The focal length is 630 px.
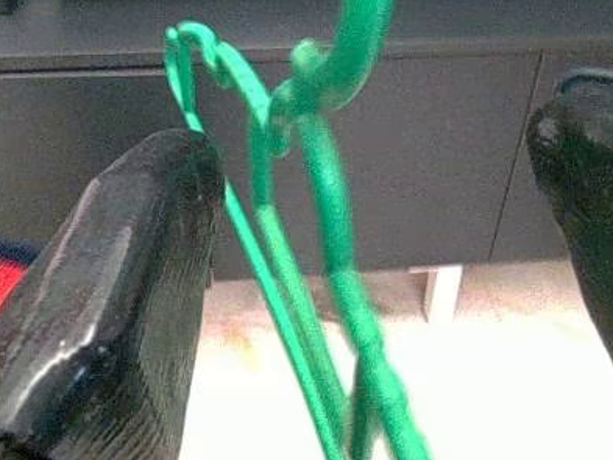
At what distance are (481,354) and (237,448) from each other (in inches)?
17.20

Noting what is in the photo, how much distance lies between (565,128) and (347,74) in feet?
0.11

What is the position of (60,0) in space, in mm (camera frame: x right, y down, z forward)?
(-291, -270, 714)

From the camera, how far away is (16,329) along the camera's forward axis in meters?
0.06

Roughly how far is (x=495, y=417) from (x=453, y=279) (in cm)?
21.7

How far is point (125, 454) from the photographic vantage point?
0.209 ft

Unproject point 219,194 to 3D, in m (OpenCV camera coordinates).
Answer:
(-0.014, -0.006, 0.098)

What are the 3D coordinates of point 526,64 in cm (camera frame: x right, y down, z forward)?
(23.5, -17.6, 65.8)

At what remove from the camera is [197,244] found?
8.0cm

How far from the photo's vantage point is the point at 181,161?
0.270 feet

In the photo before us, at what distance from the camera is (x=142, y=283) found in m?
0.06

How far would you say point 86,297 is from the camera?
0.06 meters

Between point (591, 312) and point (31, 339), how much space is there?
0.231ft

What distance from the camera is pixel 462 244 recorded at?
821 millimetres

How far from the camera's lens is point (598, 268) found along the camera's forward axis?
0.08m

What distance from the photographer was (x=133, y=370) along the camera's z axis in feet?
0.20
